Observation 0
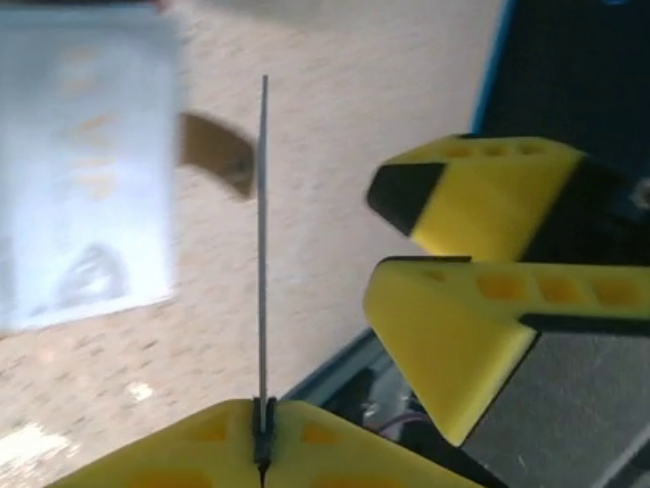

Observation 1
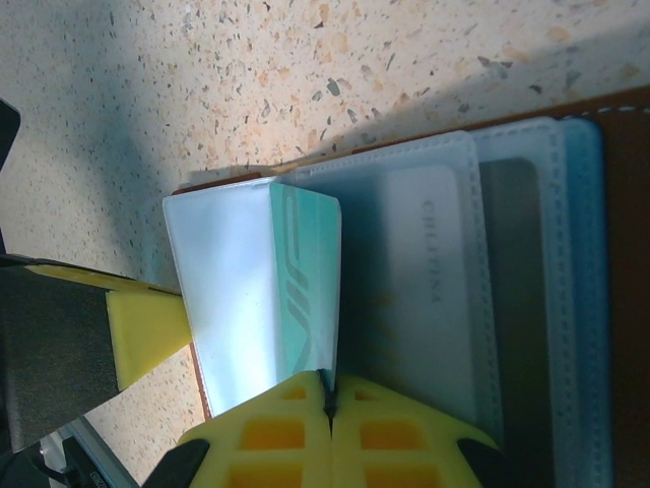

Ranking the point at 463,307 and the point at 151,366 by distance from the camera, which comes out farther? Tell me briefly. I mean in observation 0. That would be the point at 151,366.
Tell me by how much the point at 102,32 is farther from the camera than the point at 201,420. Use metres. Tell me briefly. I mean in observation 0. Around 0.08 meters, I think.
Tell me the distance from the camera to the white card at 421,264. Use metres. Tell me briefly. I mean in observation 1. It's roughly 0.08 meters from the lens.
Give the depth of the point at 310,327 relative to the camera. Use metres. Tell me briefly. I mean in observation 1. Around 0.10 meters.
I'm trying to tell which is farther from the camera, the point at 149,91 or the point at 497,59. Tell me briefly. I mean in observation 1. The farther one is the point at 149,91.
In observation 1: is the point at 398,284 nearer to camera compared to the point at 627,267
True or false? False
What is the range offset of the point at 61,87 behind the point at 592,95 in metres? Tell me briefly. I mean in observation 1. The point at 61,87 is farther by 0.17 meters.
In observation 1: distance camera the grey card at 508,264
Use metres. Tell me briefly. Roughly 0.07 meters.
